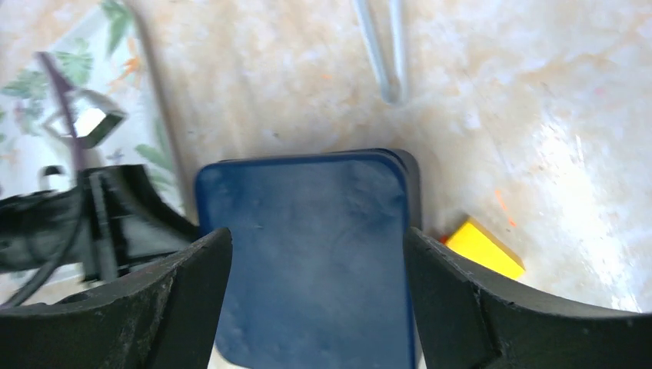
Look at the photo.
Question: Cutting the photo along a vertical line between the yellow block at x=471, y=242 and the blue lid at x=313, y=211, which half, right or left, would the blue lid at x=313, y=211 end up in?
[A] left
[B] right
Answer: A

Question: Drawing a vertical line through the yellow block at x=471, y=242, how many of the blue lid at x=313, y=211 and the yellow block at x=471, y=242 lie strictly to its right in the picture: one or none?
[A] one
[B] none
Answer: B

